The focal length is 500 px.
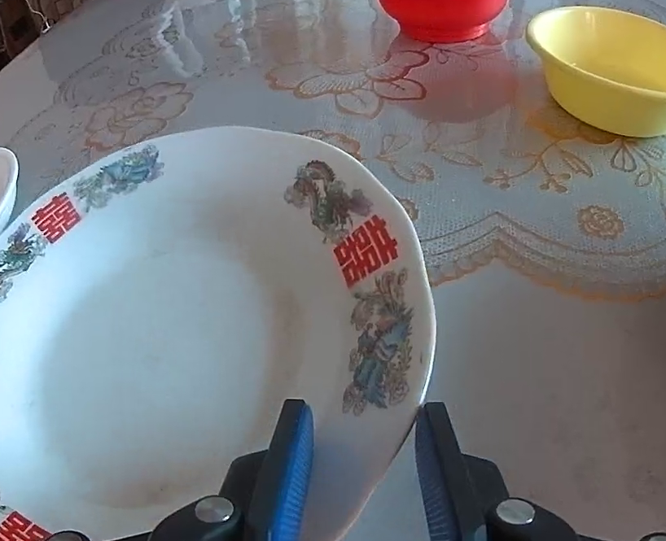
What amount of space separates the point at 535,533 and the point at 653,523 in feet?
0.310

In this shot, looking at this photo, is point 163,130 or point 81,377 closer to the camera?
point 81,377

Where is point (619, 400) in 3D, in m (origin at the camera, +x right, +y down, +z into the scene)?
(0.098, 0.045, 0.149)

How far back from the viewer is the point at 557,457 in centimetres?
14.1

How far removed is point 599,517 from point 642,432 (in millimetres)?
34

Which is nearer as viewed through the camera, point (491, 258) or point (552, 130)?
point (491, 258)

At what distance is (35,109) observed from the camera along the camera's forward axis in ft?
1.282

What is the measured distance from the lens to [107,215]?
21.1 cm

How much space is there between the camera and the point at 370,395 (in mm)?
134

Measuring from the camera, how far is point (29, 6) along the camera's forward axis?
1886mm

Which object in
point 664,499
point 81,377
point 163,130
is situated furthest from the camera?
point 163,130

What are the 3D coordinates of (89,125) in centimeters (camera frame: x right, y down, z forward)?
(-18.6, -11.0, 33.9)

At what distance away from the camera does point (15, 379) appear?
17.3 centimetres

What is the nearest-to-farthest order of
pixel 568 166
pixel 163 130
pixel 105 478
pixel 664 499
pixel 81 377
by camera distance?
1. pixel 664 499
2. pixel 105 478
3. pixel 81 377
4. pixel 568 166
5. pixel 163 130

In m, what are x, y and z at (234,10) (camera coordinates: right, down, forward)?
(-0.100, -0.257, 0.443)

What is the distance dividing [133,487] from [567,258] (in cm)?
18.8

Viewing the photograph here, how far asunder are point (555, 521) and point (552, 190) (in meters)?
0.182

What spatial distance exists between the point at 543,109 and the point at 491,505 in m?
0.247

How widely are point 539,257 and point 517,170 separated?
57 mm

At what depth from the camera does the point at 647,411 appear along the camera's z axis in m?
0.144

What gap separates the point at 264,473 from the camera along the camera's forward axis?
91mm

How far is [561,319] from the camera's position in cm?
17.4
